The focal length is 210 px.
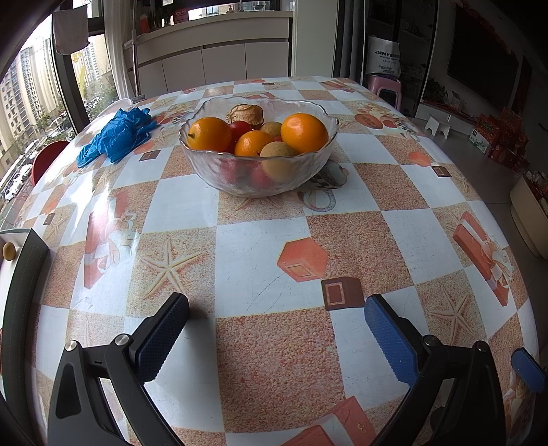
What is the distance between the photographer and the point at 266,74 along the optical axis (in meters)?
1.127

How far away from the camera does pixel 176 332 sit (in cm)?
8.9

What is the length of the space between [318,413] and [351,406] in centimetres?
1.8

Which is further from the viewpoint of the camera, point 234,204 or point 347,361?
point 234,204

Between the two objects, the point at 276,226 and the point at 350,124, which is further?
the point at 350,124

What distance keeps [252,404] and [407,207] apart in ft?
0.600

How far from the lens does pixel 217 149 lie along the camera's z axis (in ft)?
0.467

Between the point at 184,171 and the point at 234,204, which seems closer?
the point at 234,204

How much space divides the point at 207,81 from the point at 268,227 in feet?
4.863

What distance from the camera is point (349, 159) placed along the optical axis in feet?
0.641

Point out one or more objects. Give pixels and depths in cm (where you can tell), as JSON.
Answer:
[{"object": "desk", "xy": [260, 240], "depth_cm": 13.8}, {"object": "glass bowl", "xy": [259, 178]}]

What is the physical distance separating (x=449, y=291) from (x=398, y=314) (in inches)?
2.03

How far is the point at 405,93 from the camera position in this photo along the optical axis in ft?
4.562

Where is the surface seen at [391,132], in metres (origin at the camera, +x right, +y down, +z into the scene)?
(0.160, -0.141, 0.236)

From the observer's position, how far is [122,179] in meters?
0.182

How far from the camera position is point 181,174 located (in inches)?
7.11

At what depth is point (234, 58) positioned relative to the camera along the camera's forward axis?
3.280 feet

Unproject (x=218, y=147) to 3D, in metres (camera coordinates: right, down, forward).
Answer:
(-0.043, -0.064, 0.142)
